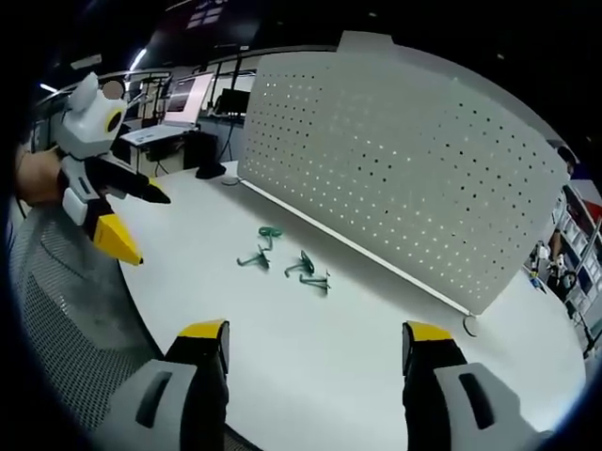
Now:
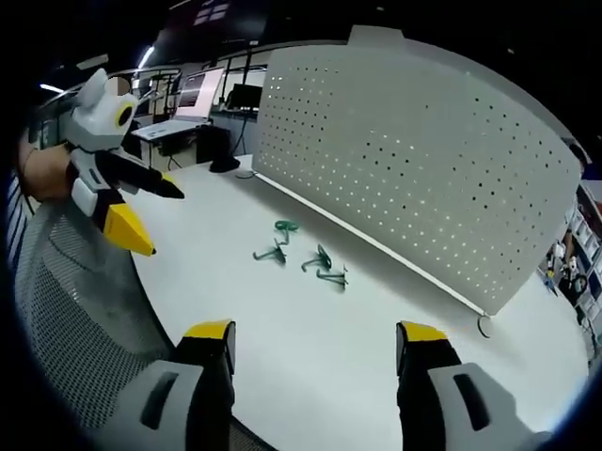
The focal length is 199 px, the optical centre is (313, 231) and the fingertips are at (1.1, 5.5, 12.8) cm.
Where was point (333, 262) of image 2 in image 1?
[316, 267]
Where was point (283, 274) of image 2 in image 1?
[267, 280]
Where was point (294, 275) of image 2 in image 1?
[278, 281]
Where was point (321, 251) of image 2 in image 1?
[304, 256]
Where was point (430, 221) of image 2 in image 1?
[412, 225]
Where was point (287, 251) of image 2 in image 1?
[270, 257]
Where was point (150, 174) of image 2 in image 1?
[137, 179]
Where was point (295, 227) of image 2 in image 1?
[279, 233]
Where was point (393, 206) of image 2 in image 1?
[376, 211]
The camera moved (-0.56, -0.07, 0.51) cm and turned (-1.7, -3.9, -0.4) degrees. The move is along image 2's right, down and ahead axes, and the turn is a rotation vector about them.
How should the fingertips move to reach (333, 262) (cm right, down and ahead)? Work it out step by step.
Same point in image 1: (316, 267)
Lens distortion: small
Corrected for the turn = (316, 267) rotated by (1.7, 3.9, 0.4) degrees = (329, 261)
Shift in x = 329 - 333 = -4 px, too small to triangulate
Depth ≈ 32.4 cm
Right of the camera ≈ 3.3 cm
Down from the camera ≈ 5.2 cm
Offset = (right, down, depth) - fingertips = (3.3, 5.2, 32.4) - (1.1, 5.5, 12.8) = (2.2, -0.3, 19.6) cm
Is that point where the fingertips would close? no
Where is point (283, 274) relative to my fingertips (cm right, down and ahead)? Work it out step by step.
Same point in image 1: (267, 280)
Lens distortion: small
Corrected for the turn = (267, 280) rotated by (1.7, 3.9, 0.4) degrees = (281, 273)
Shift in x = 281 - 283 = -2 px, too small to triangulate
Depth ≈ 27.9 cm
Right of the camera ≈ -4.2 cm
Down from the camera ≈ 6.3 cm
Offset = (right, down, depth) - fingertips = (-4.2, 6.3, 27.9) - (1.1, 5.5, 12.8) = (-5.3, 0.8, 15.1) cm
Is that point where the fingertips would close? no
